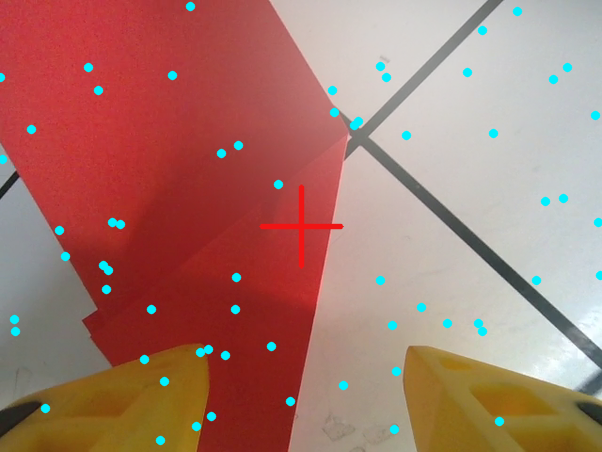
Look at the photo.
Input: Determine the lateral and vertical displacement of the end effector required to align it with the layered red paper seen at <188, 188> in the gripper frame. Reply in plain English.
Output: Shift it 42 mm left and 24 mm up.
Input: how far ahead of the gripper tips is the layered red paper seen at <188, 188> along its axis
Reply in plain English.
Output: Still 60 mm.
